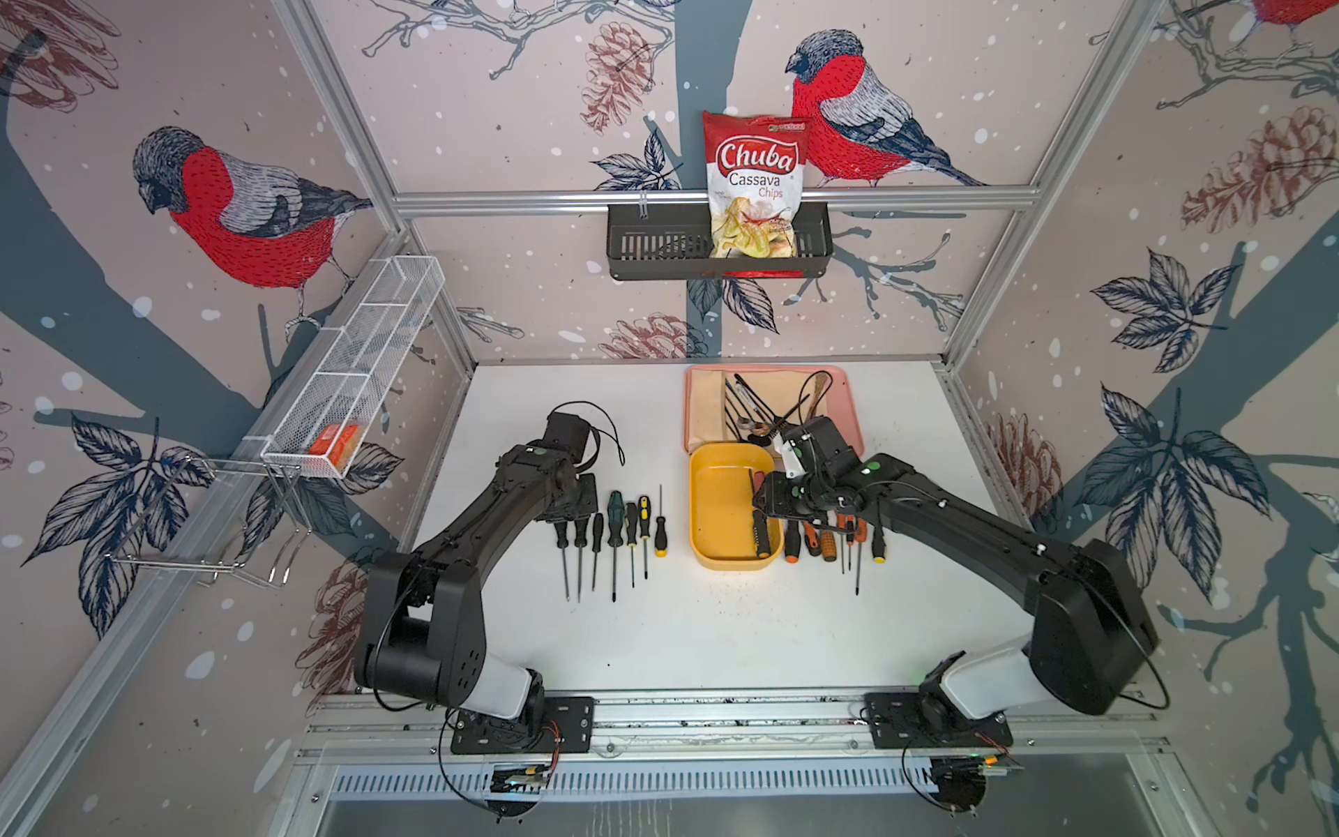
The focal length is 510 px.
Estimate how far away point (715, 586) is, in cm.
88.3
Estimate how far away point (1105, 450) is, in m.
0.83
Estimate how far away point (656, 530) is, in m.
0.94
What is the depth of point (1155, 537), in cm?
74.6
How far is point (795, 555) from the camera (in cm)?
90.1
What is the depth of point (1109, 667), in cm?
42.6
